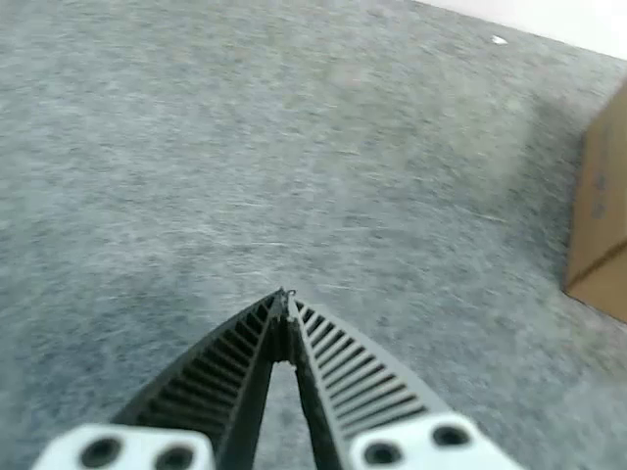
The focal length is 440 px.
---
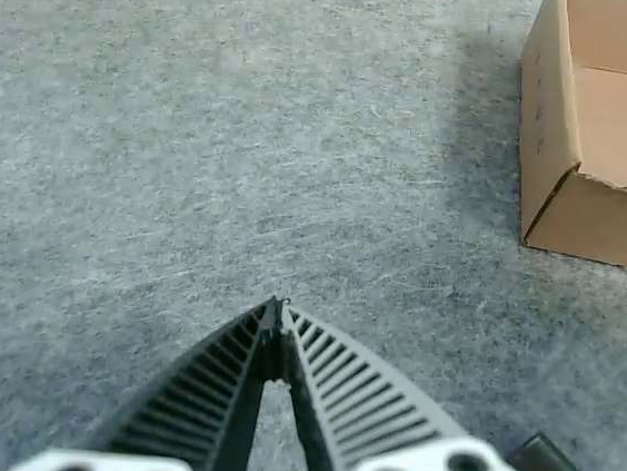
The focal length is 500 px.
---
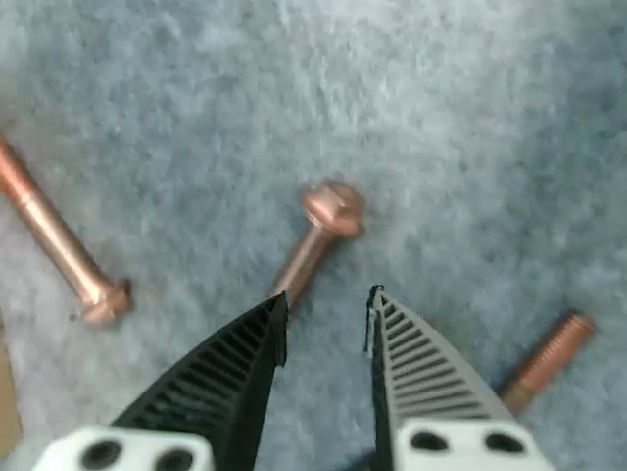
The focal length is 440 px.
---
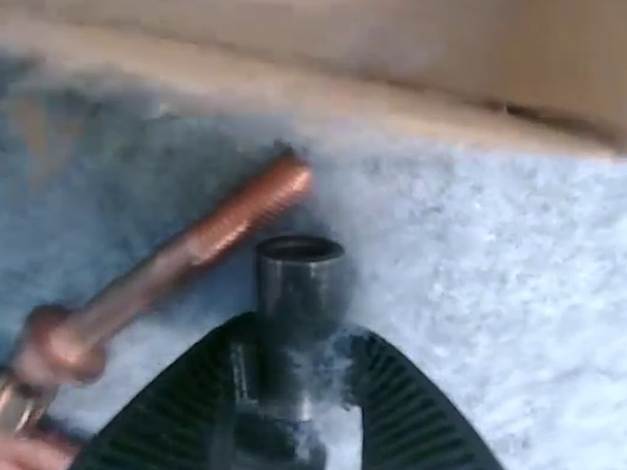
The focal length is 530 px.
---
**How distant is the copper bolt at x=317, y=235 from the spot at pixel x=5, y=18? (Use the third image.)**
12.1 centimeters.

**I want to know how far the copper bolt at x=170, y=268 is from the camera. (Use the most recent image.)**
11.1 centimeters.

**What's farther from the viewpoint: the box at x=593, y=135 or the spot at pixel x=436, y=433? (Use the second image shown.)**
The box at x=593, y=135.

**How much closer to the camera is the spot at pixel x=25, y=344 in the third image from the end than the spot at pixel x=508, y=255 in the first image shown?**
4.8 centimeters.

